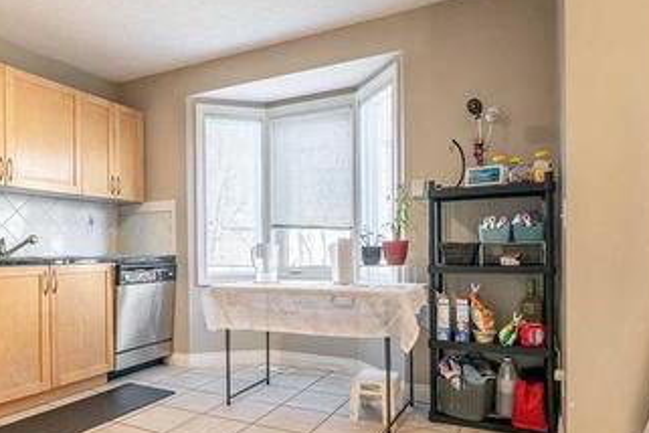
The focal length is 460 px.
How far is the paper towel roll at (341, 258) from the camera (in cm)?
260.0
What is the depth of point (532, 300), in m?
2.35
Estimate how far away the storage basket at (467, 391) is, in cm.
239.6
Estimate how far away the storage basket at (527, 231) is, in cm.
224.1
